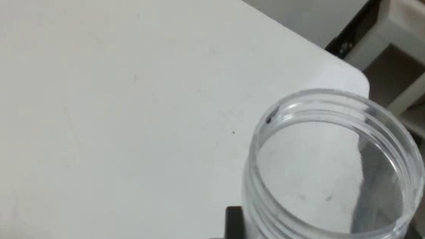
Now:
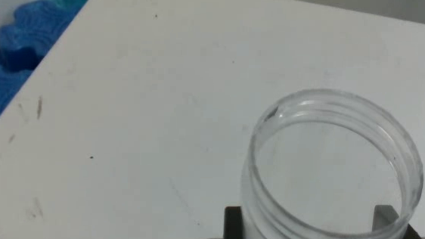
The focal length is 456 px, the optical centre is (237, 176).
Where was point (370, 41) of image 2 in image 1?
[254, 37]
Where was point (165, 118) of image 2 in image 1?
[69, 51]
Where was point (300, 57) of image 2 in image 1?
[196, 33]
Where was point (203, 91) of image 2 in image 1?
[108, 37]
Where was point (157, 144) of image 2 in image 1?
[59, 72]
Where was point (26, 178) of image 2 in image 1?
out of view
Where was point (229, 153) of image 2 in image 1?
[120, 97]
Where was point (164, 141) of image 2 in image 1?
[65, 72]
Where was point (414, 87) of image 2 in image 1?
[275, 84]
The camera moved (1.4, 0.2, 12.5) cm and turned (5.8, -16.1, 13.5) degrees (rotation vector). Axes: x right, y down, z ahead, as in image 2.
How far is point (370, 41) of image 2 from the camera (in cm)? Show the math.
Same point in image 1: (254, 37)
Lens distortion: small
With the camera's turn undone = (254, 37) rotated by (-5.8, 16.1, -13.5) degrees = (355, 66)
Disparity in y = 66 - 41 = 25 px
Pixels from centre = 66 - 176 = -110 px
Depth = (focal length · move down - pixels from centre · move ahead) / disparity = (456 · 0.2 - (-110) · 12.5) / 25 = (91.2 - (-1375)) / 25 = 1466.2 / 25 = 58.6 cm
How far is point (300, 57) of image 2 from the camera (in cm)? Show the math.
Same point in image 1: (196, 33)
Lens distortion: small
With the camera's turn undone = (196, 33) rotated by (-5.8, 16.1, -13.5) degrees = (297, 80)
Disparity in y = 80 - 57 = 23 px
Pixels from centre = 80 - 176 = -96 px
Depth = (focal length · move down - pixels from centre · move ahead) / disparity = (456 · 0.2 - (-96) · 12.5) / 23 = (91.2 - (-1200)) / 23 = 1291.2 / 23 = 56.1 cm
